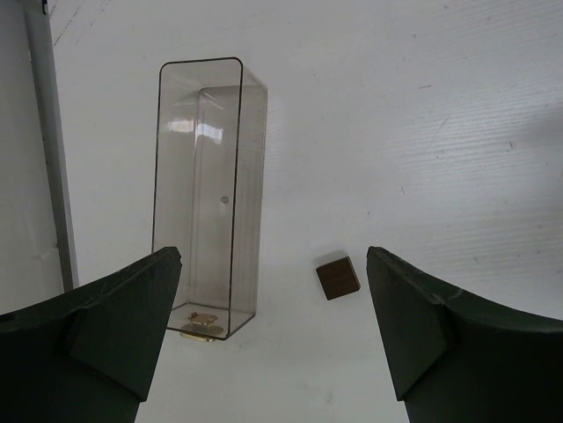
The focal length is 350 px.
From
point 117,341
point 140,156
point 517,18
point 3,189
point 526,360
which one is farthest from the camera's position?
point 3,189

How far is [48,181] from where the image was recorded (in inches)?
18.88

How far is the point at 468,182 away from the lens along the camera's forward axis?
0.909 feet

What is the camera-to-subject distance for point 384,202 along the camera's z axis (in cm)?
29.7

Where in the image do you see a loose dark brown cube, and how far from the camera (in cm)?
(338, 277), 29.9 cm

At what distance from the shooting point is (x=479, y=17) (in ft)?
0.893

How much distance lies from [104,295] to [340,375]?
27.0 cm

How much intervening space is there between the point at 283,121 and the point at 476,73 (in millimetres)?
164

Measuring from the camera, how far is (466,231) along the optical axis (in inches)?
10.95

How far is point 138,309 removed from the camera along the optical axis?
110mm

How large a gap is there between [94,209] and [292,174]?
239 mm

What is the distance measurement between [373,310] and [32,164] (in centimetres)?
47.3

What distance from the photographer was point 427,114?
28.5cm

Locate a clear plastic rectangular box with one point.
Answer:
(207, 194)

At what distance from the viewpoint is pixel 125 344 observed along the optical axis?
0.330 ft

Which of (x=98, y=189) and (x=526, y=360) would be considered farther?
(x=98, y=189)

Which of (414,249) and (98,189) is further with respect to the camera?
(98,189)

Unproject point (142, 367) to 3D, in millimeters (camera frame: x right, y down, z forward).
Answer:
(-47, 50, 113)

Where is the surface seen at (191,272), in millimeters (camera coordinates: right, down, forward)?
(-95, 58, 353)
